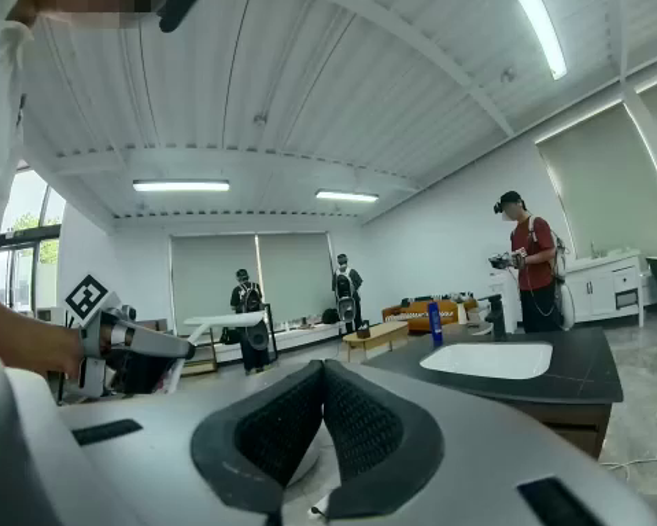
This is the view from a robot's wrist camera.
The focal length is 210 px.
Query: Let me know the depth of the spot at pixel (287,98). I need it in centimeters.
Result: 163.9 centimeters
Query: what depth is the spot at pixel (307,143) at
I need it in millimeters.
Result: 2370 millimeters
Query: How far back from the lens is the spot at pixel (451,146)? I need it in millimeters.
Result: 2665 millimeters
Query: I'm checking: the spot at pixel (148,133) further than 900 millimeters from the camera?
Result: Yes
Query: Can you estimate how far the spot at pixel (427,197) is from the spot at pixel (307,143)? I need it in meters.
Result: 2.603 meters
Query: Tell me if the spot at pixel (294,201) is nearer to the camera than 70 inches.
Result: No
